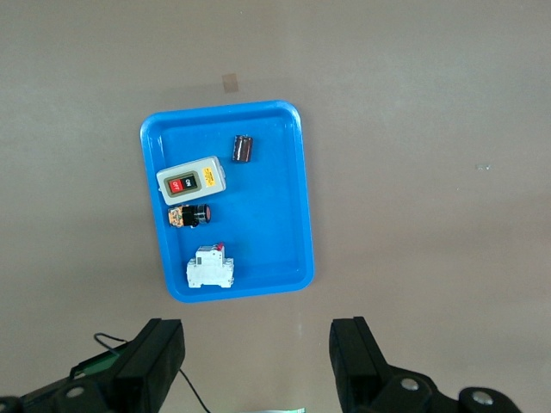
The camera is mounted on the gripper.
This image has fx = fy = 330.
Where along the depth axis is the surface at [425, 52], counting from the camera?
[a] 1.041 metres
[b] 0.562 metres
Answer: b
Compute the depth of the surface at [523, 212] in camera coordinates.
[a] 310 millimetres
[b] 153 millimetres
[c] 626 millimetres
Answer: c
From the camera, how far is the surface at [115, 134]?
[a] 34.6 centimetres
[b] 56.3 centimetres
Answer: b
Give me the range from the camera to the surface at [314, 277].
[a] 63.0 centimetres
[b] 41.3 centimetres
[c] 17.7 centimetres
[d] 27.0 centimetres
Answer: a
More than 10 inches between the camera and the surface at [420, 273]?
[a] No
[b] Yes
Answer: b
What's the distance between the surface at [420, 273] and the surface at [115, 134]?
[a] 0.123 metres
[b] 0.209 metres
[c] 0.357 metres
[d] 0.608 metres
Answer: d
